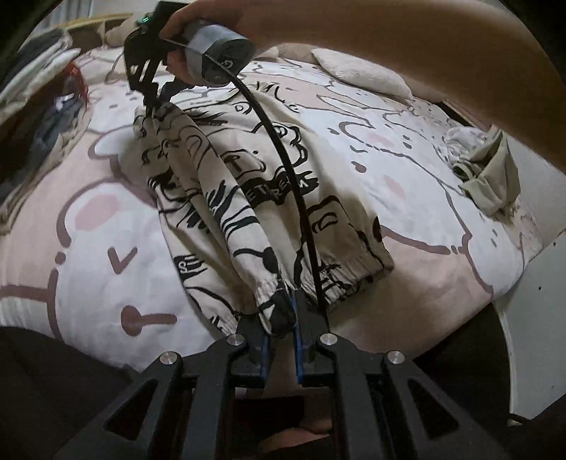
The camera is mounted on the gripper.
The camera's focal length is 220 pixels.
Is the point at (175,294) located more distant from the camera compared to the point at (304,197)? No.
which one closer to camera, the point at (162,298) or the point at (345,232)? The point at (162,298).
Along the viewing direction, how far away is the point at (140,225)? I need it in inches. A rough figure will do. About 6 inches.
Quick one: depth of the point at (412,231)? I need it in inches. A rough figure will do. About 8 inches.
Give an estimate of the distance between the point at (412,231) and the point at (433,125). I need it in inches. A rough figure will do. About 31 inches.
